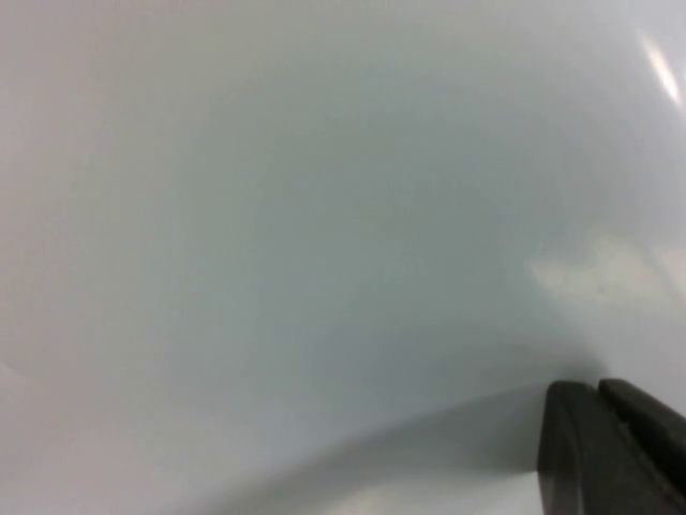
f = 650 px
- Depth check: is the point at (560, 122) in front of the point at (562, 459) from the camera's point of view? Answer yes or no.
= no
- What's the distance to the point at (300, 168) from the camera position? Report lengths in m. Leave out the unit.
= 0.114
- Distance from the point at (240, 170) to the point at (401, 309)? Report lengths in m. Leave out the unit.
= 0.039
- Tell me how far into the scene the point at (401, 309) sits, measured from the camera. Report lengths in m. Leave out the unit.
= 0.122
